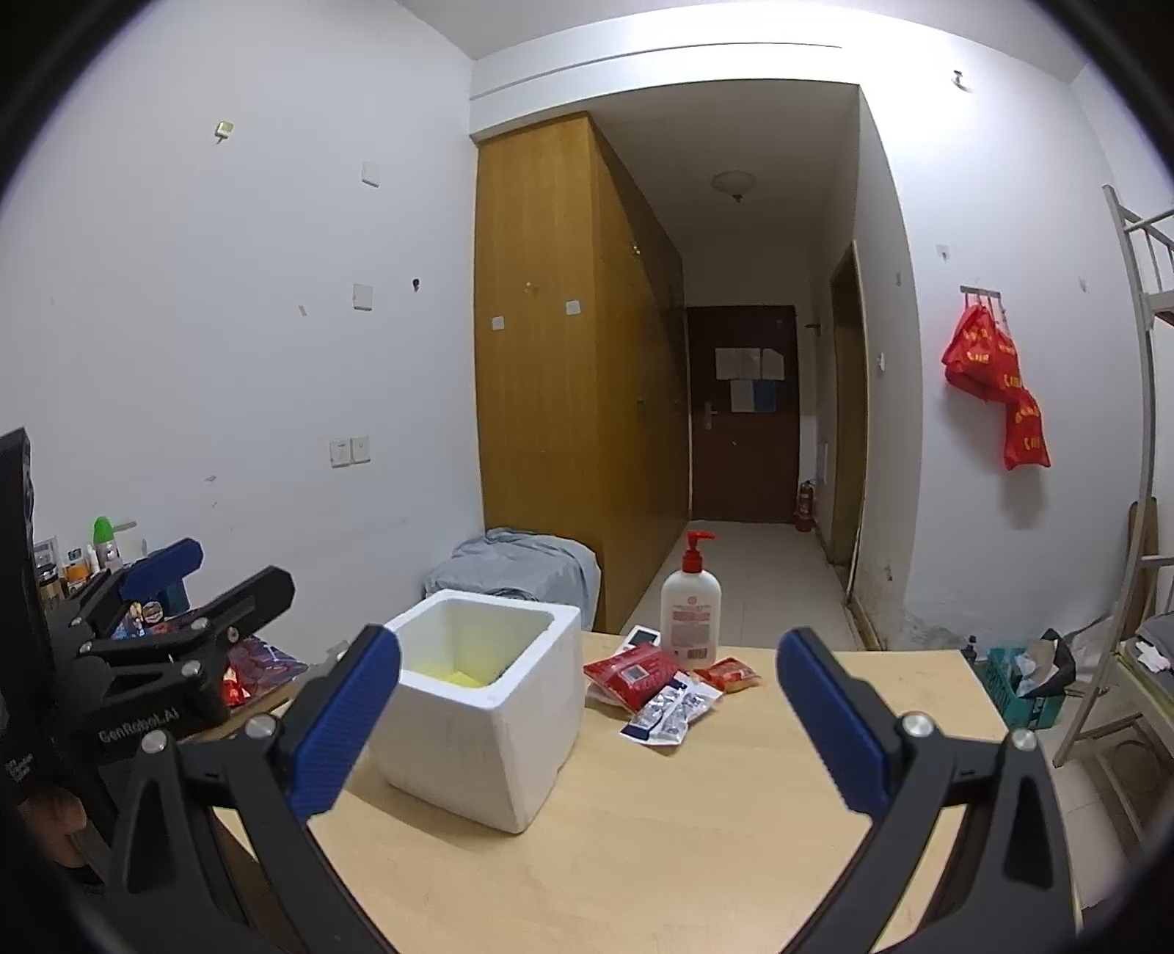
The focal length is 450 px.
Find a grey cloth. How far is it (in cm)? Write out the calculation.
Pixel: (507, 561)
Opposite edges: (451, 557), (598, 588)
Span in pixels = √((598 − 451)² + (588 − 557)²) = 150 px
True span ≈ 63.4 cm
Distance = focal length × true span ÷ span in pixels = 450 × 63.4 ÷ 150 = 190.2 cm
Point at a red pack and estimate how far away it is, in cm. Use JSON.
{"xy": [637, 674], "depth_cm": 51.9}
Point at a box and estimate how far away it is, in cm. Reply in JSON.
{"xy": [483, 753], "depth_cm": 30.2}
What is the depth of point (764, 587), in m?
2.669
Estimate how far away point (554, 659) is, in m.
0.387
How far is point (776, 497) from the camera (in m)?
4.018
